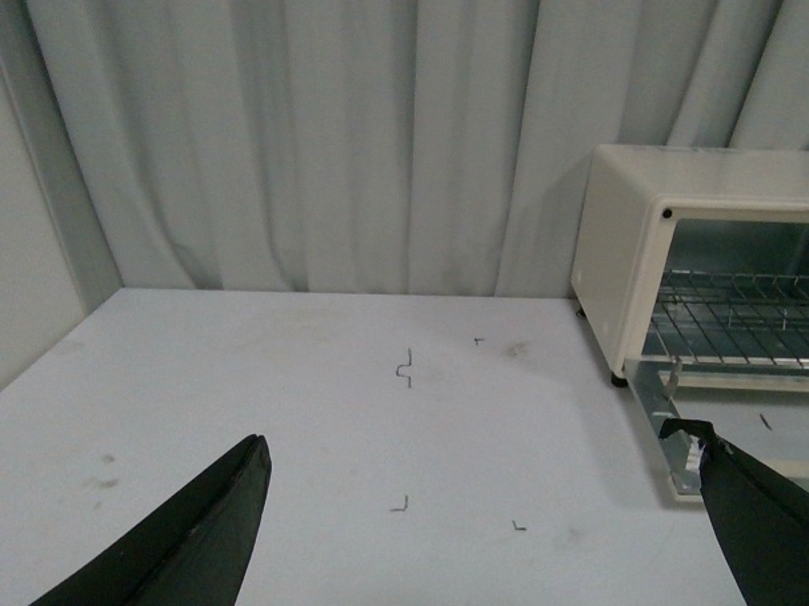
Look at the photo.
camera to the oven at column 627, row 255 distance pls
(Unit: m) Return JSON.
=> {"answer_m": 0.483}
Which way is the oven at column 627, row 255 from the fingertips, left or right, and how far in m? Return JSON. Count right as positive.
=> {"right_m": 0.175}
